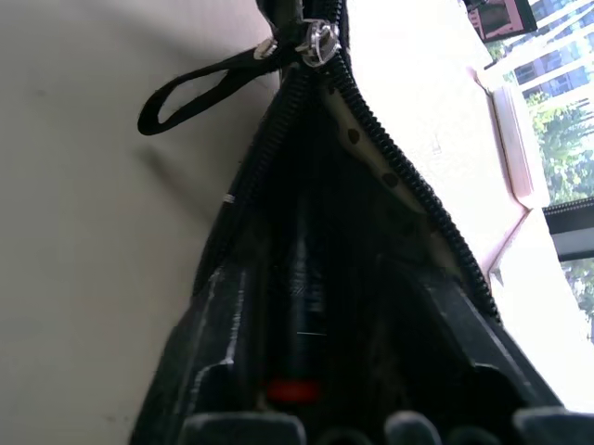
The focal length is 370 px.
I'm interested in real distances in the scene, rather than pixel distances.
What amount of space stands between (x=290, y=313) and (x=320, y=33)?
6.9cm

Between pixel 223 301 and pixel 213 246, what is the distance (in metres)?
0.021

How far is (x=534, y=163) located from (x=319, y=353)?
50.4cm

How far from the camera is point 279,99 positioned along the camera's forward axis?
0.288 feet

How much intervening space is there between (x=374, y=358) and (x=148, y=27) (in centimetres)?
14.7

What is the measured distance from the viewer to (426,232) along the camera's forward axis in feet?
0.277

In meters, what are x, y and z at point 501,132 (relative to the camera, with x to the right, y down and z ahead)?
(0.282, -0.122, 0.490)

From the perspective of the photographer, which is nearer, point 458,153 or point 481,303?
point 481,303

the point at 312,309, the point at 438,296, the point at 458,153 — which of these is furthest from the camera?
the point at 458,153

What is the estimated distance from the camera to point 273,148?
87 mm

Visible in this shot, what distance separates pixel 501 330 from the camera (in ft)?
0.208

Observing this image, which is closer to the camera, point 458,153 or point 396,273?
point 396,273

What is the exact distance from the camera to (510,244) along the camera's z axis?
38.2cm

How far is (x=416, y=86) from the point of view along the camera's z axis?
1.160 ft

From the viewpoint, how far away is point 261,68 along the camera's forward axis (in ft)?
0.320

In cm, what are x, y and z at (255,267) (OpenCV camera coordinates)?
(-0.8, 1.0, 8.4)

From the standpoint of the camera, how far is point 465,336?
0.199ft
